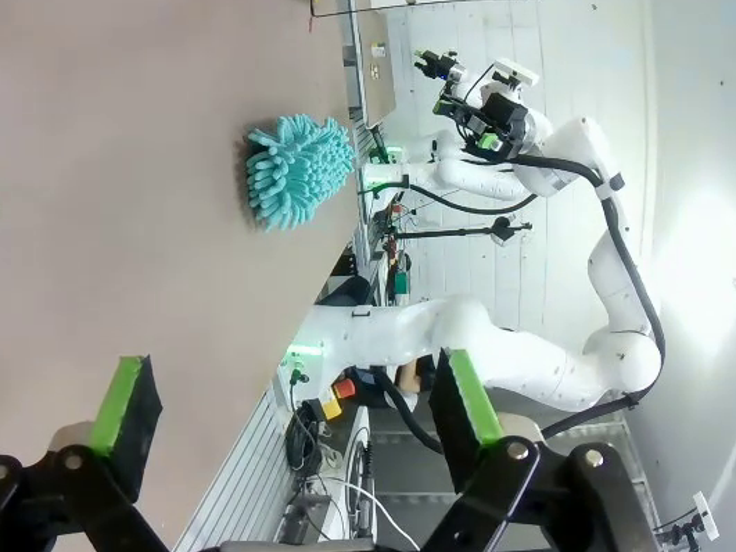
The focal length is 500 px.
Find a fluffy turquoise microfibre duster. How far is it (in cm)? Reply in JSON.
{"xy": [304, 162], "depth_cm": 48.2}
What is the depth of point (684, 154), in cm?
303.2
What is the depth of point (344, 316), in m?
0.912
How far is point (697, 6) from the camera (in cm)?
237.1
